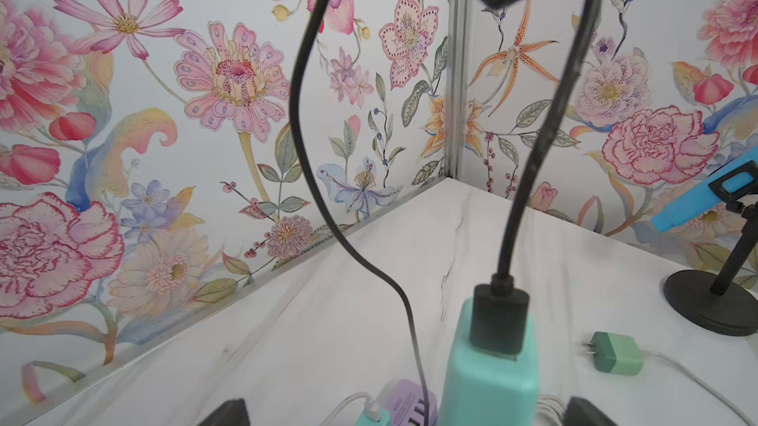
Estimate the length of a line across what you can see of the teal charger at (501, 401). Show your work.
Physical span ~ 2.6 cm
Opposite edges: (443, 391), (534, 408)
Apparent span = sqrt((534 - 443)**2 + (408 - 391)**2) = 93 px
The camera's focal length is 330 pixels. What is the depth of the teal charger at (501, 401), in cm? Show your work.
Depth = focal length * physical span / apparent span = 330 * 2.6 / 93 = 9.2 cm
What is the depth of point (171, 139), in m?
0.423
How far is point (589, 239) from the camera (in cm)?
61.4
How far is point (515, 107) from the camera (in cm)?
71.5
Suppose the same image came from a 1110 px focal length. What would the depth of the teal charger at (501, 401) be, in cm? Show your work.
Depth = focal length * physical span / apparent span = 1110 * 2.6 / 93 = 31.0 cm
